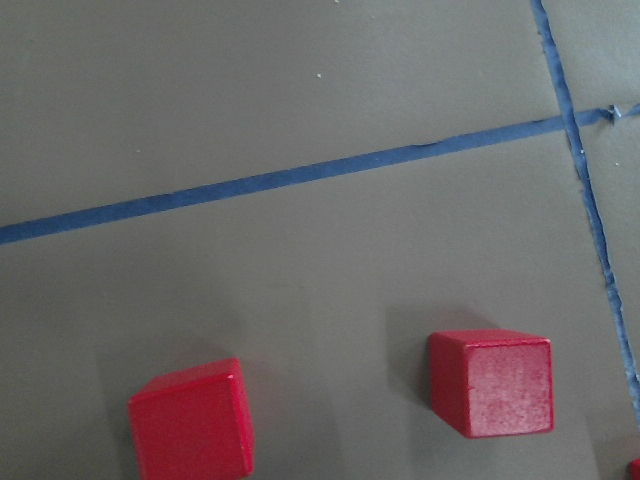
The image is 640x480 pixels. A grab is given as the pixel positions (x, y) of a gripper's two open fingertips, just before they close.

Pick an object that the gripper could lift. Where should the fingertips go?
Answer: [[462, 451], [486, 307]]

